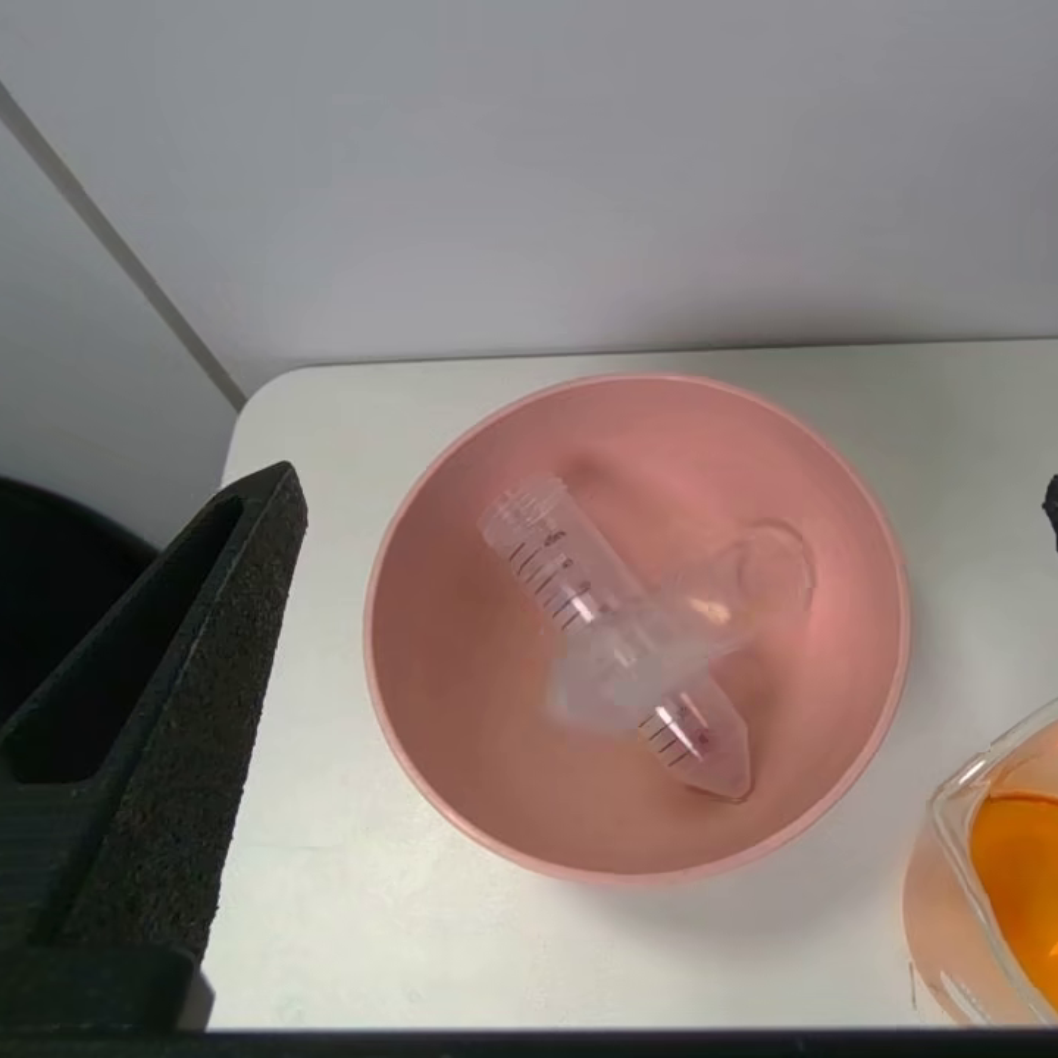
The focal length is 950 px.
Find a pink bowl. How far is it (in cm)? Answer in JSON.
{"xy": [689, 460], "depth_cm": 31.3}
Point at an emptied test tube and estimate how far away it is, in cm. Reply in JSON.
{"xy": [545, 538], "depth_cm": 29.8}
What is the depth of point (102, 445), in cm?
47.2
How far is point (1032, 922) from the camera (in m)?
0.28
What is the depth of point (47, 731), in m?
0.08
